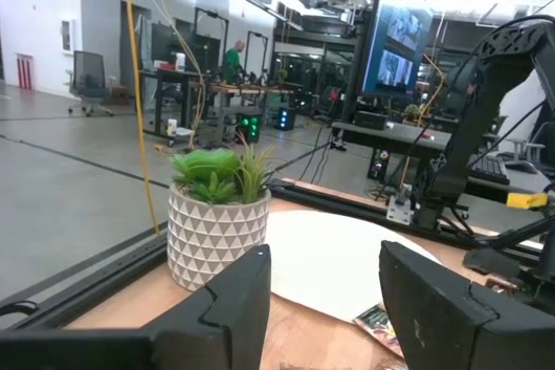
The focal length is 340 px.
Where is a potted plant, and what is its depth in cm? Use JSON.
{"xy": [219, 193], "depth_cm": 40.1}
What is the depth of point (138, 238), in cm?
216.7
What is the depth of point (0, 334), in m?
0.04
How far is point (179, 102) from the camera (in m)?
4.81
